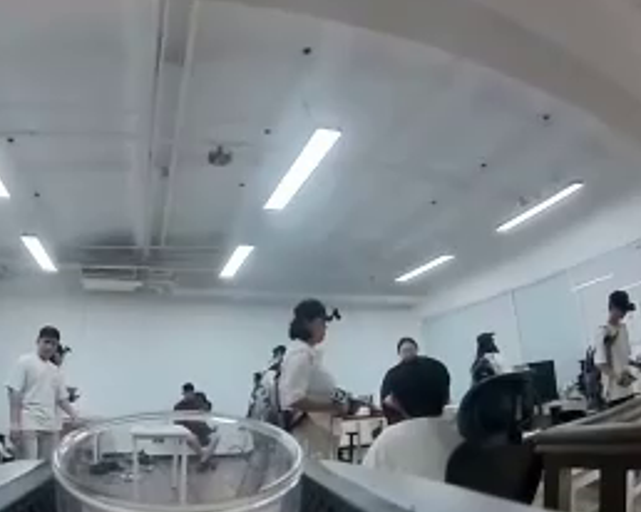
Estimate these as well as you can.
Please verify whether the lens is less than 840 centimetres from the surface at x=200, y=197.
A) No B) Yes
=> B
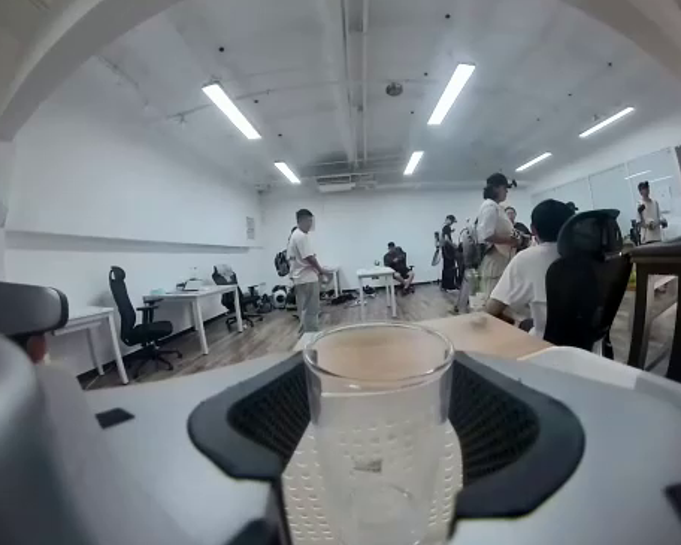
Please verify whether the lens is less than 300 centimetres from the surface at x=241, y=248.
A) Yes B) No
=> B
